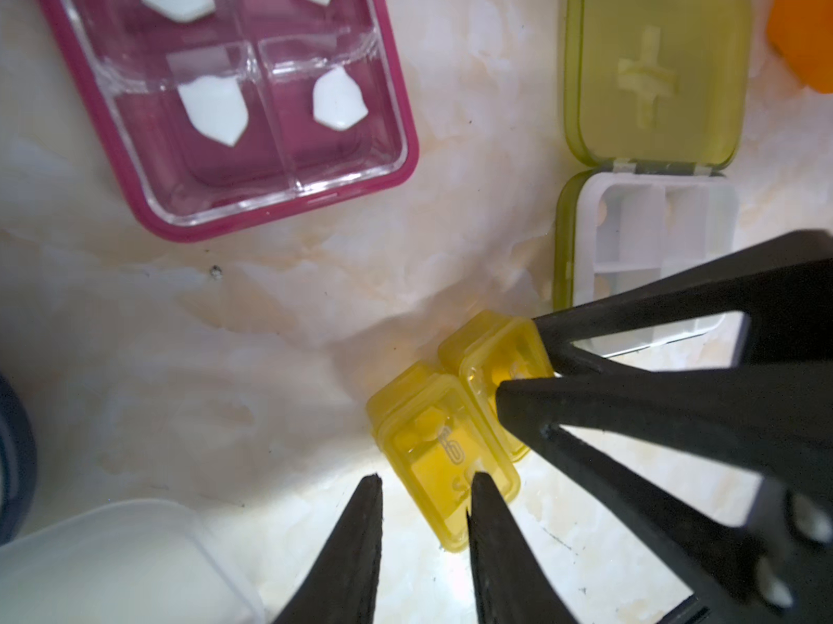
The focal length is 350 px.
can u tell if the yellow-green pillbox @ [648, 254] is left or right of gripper right
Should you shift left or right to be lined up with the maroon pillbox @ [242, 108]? left
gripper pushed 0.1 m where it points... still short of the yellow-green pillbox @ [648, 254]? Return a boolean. false
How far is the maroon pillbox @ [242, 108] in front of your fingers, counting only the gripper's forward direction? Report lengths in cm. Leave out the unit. 3.1
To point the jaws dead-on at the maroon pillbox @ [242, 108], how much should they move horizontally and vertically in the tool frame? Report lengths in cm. left by 4.2, up by 8.9
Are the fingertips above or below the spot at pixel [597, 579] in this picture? above
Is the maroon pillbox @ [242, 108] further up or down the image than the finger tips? up
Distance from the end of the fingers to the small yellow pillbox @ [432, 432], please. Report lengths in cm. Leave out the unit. 1.7
